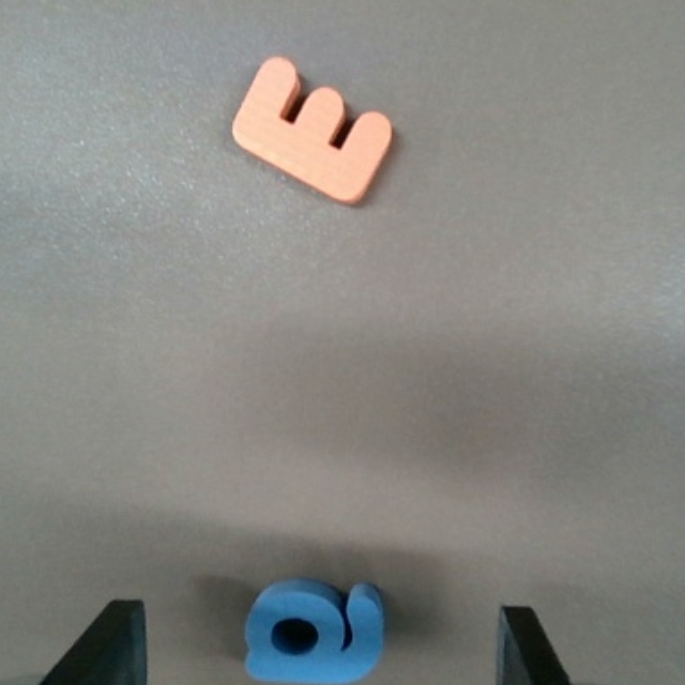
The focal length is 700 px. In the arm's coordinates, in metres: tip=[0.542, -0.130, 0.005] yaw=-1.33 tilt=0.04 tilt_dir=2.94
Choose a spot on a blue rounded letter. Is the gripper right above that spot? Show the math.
Blue rounded letter: at (312, 628)
Spot straight below the gripper: (321, 646)
Offset right in the image ≈ -0.003 m
Offset up in the image ≈ 0.002 m
Image right, in the arm's axes = (cos(yaw), sin(yaw)) = (cos(-1.33), sin(-1.33)) = (0.238, -0.971)
Image up, in the arm's axes = (-sin(yaw), cos(yaw)) = (0.971, 0.238)
Move = offset right × image right + offset up × image up = -0.003 × (0.238, -0.971) + 0.002 × (0.971, 0.238) = (0.001, 0.003) m
New position = tip + move = (0.542, -0.130) + (0.001, 0.003) = (0.543, -0.127) m
Length of the move = √(0.001² + 0.003²) = 0.003 m
Lined up (within 0.02 m)? 0.003 < 0.02, so yes
